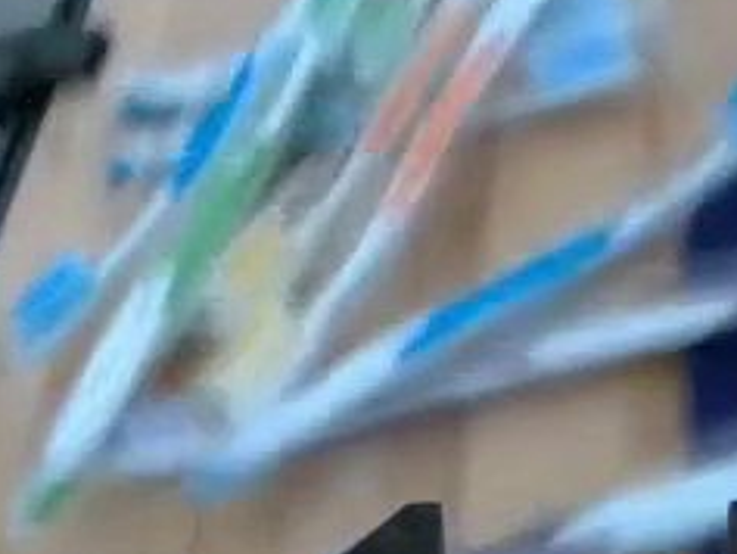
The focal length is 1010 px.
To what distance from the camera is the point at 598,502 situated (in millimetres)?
203

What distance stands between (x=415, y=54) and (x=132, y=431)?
13.1 cm

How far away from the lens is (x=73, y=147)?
0.375 meters

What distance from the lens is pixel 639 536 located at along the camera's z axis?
193mm

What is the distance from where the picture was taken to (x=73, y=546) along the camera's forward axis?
0.269 m

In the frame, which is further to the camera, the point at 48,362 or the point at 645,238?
the point at 48,362

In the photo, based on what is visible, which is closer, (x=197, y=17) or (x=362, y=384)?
(x=362, y=384)

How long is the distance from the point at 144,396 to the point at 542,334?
0.357ft

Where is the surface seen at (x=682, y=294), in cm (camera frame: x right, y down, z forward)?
(7.1, 0.4, 22.3)

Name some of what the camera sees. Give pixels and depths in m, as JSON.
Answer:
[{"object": "wrapped toothbrushes", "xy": [421, 182], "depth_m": 0.262}]

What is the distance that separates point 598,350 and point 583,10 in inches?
4.22

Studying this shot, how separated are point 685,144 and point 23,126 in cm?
25.5

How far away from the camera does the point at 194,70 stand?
36.6 centimetres

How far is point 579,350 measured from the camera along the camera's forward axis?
222 millimetres

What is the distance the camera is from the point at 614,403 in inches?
8.68

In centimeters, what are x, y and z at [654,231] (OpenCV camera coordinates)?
(6.9, -1.1, 23.9)

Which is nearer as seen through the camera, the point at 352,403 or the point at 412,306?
the point at 352,403

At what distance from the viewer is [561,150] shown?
271mm
